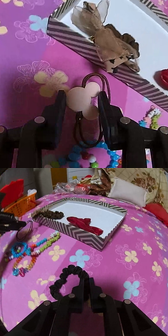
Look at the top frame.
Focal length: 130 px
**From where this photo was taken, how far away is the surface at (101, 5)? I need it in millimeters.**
Roughly 176 millimeters from the viewpoint.

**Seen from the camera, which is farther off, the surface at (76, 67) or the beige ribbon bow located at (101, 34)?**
That would be the surface at (76, 67).

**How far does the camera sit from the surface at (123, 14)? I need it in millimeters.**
I'd estimate 245 millimeters.

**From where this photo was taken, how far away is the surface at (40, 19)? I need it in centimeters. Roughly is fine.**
Around 18 centimeters.

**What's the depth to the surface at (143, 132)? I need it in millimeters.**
74 millimeters from the camera.

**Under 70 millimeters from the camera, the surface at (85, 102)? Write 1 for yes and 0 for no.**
0

